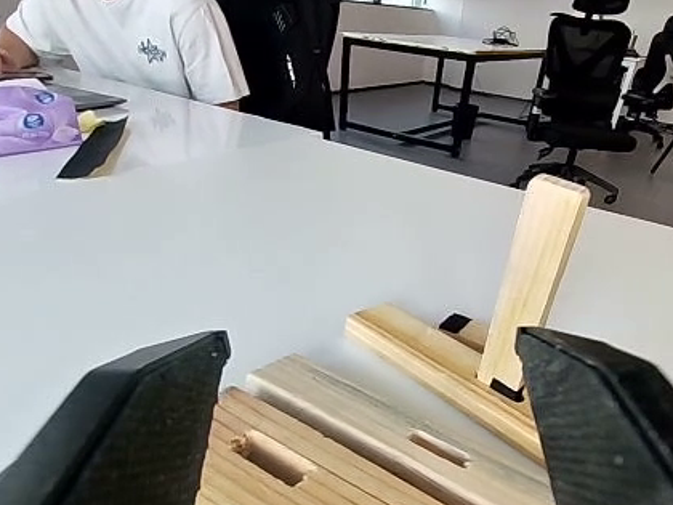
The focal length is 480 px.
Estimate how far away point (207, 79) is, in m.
0.991
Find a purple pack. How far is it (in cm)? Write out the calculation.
Location: (13, 119)
Endpoints: (9, 81), (17, 154)
Apparent size = √((17 - 9)² + (154 - 81)²) = 73 px
True size ≈ 8.5 cm
Distance from the camera = focal length × true size / apparent size = 480 × 8.5 / 73 = 55.9 cm
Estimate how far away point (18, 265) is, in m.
0.373
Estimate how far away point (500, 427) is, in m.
0.261
